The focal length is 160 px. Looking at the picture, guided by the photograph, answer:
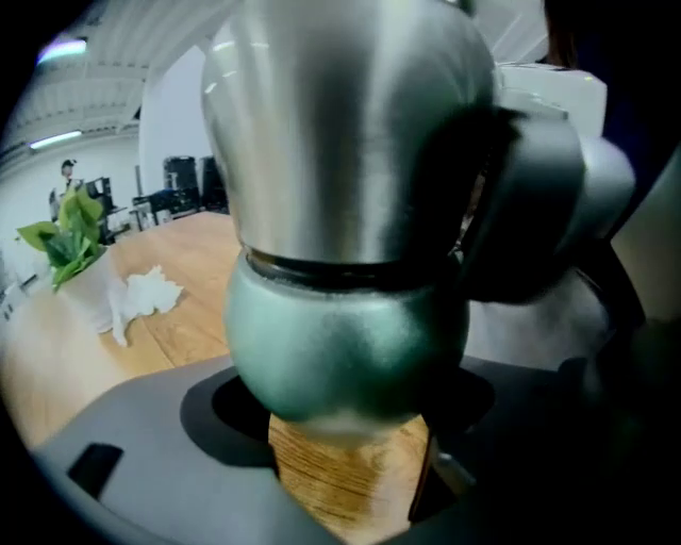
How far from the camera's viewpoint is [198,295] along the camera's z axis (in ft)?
0.658

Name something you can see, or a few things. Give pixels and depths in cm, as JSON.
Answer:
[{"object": "travel cup", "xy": [347, 341], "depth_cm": 6.2}]

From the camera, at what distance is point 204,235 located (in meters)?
0.391

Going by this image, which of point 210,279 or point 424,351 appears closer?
point 424,351

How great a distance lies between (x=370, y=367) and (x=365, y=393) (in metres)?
0.014

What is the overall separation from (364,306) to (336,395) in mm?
44

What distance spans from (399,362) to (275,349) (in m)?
0.056

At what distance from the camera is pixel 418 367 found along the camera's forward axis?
0.217 feet

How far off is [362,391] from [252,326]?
0.192 feet

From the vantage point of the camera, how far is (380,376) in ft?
0.204

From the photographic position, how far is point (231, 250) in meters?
0.335

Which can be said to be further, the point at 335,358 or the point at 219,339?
the point at 219,339

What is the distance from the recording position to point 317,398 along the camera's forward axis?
0.204 ft

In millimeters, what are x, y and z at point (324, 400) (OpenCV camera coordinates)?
(-8, 60, 62)

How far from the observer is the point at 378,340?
6.2 centimetres

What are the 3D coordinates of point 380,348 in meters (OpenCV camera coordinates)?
(0.016, 0.033, 0.062)

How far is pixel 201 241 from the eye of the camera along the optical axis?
1.179ft

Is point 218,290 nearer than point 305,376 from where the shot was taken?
No
